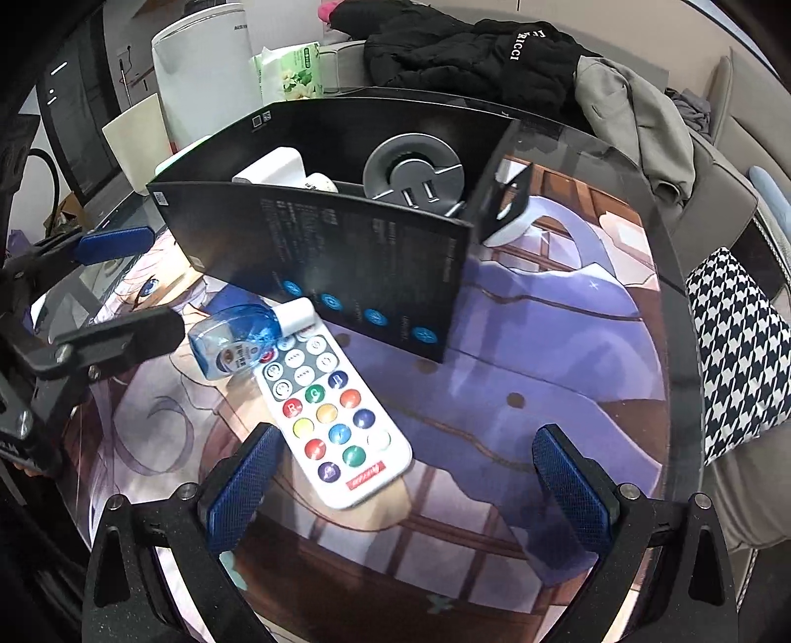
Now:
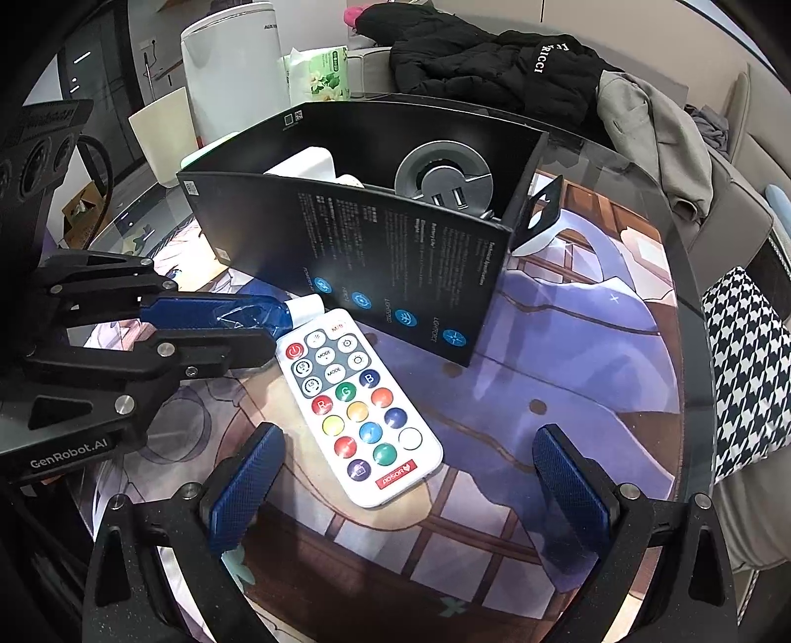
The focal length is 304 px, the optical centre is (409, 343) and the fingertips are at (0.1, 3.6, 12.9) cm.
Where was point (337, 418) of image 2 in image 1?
[307, 420]
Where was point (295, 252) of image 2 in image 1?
[265, 256]
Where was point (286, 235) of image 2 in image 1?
[253, 241]
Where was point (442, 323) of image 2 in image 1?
[411, 321]
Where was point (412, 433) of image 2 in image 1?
[380, 434]
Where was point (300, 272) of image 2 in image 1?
[270, 276]
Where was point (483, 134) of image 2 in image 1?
[451, 125]
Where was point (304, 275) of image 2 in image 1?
[274, 279]
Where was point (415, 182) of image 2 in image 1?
[384, 177]
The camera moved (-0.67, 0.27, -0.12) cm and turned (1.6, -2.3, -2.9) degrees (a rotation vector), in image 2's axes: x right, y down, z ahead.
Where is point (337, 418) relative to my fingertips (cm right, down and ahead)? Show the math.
Match in image 1: (307, 420)
Lens distortion: too large to triangulate
Estimated depth ≈ 11.4 cm
Right of the camera = (x - centre x) × depth / focal length = (337 - 409) × 11.4 / 304 = -2.7 cm
Down from the camera = (y - centre y) × depth / focal length = (418 - 343) × 11.4 / 304 = 2.8 cm
Offset = (right, down, depth) - fingertips = (-2.7, 2.8, 11.4) - (0.1, 3.6, 12.9) = (-2.8, -0.8, -1.5) cm
Is that point where the fingertips would close? maybe
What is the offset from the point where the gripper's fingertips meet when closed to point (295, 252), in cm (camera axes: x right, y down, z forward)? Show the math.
Match in image 1: (265, 256)
Lens distortion: too large to triangulate
Estimated depth ≈ 12.2 cm
Right of the camera ≈ -5.0 cm
Down from the camera ≈ -4.0 cm
Offset = (right, down, depth) - fingertips = (-5.0, -4.0, 12.2) - (0.1, 3.6, 12.9) = (-5.1, -7.6, -0.7) cm
Is that point where the fingertips would close? no
